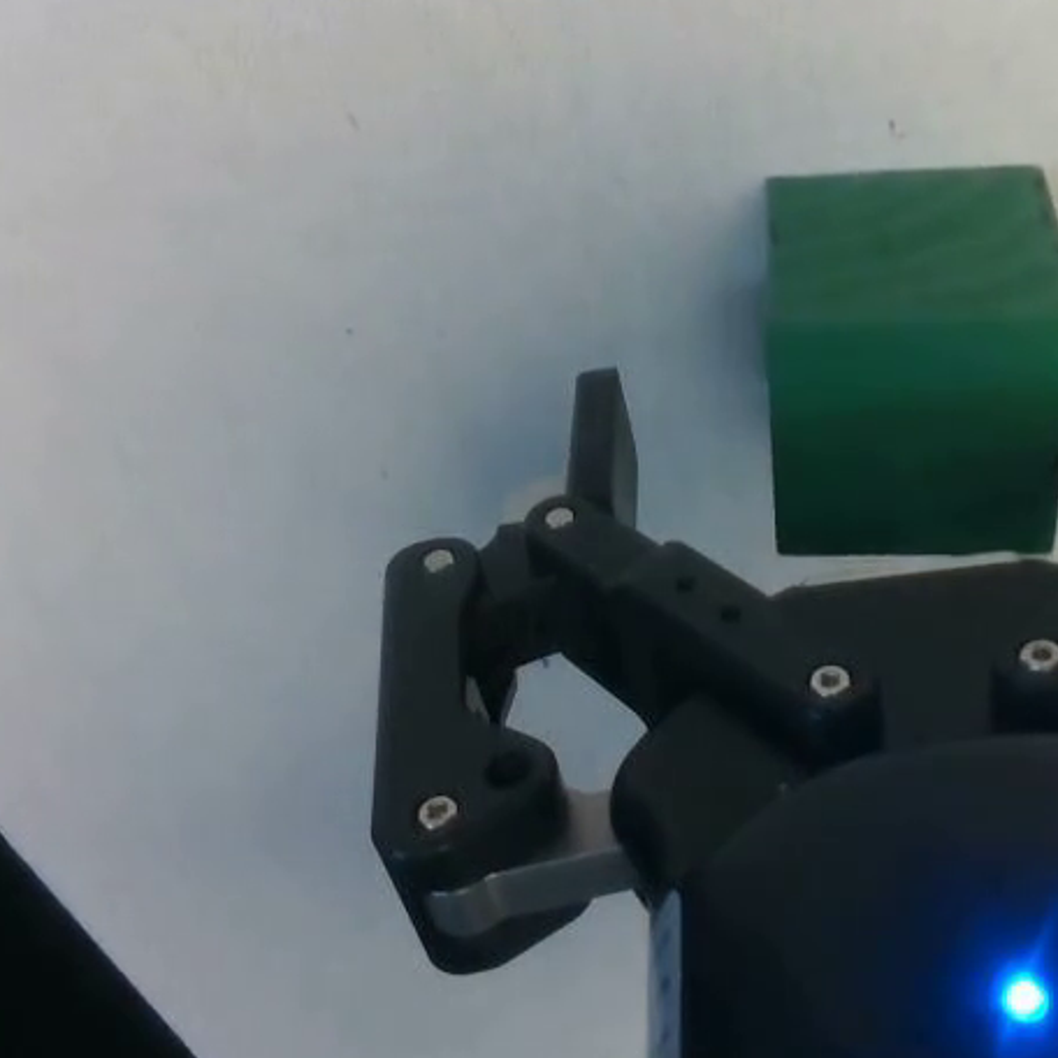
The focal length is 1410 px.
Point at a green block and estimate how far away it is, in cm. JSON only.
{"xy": [922, 305], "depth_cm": 21.4}
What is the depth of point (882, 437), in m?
0.223
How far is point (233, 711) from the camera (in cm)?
36.5
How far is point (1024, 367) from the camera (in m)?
0.213
